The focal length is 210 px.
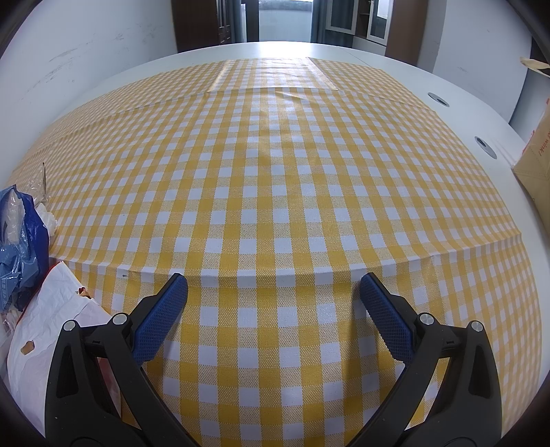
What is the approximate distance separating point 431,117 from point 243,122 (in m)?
0.337

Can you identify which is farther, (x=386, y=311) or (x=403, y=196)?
(x=403, y=196)

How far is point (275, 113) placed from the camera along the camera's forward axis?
0.776 ft

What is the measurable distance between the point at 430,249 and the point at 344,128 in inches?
6.43

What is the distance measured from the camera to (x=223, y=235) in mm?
140

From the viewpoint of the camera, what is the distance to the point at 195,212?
0.498 feet

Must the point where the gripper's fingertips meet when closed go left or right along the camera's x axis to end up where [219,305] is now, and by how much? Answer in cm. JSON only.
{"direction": "left", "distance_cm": 3.2}

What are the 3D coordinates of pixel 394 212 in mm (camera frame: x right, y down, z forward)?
(99, -6, 151)

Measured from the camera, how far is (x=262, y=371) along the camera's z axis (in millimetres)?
90

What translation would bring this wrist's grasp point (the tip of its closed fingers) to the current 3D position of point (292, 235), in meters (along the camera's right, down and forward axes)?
(0.012, -0.026, 0.011)

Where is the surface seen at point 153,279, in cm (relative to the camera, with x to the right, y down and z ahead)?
(-7.8, 3.9, 11.9)

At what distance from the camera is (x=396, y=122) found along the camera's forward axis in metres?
0.241

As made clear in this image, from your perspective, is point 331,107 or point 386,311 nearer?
point 386,311

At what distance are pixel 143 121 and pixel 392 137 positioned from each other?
0.342 m

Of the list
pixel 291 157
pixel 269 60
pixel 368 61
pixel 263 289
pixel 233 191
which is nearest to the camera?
pixel 263 289

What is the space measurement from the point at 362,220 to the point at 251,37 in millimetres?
3336

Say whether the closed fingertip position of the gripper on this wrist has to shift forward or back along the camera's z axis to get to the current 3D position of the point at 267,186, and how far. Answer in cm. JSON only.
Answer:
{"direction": "forward", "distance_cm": 3.7}

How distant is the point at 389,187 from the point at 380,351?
0.439 ft

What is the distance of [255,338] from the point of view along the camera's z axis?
0.337 ft

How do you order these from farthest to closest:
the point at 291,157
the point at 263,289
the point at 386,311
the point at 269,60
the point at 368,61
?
the point at 368,61 > the point at 269,60 > the point at 291,157 > the point at 263,289 > the point at 386,311

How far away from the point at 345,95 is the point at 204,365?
371 millimetres

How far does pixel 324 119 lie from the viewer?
9.11 inches

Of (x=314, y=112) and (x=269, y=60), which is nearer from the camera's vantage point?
(x=314, y=112)

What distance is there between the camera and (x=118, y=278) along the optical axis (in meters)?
0.116

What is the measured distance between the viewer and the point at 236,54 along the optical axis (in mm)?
470

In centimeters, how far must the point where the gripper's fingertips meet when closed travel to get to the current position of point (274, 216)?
4.4

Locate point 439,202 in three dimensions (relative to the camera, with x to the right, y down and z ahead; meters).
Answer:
(0.162, -0.017, 0.158)
